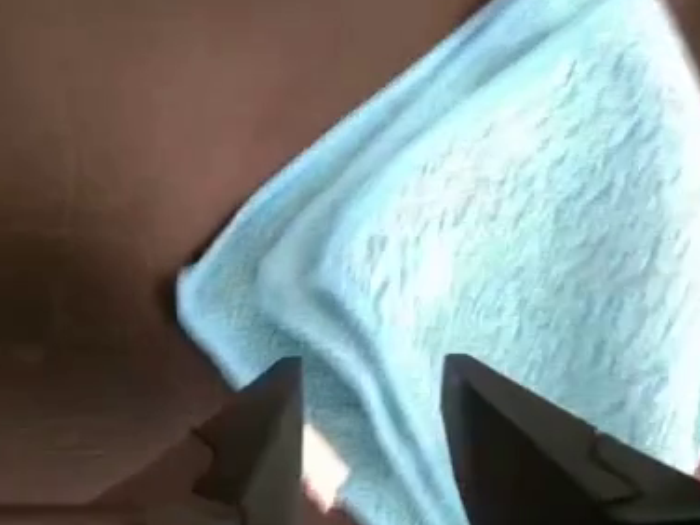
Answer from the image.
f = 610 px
point <674, 252> depth estimate	16 cm
point <460, 442> distance to camera	9 cm
point <168, 144> → point <460, 442> length	9 cm
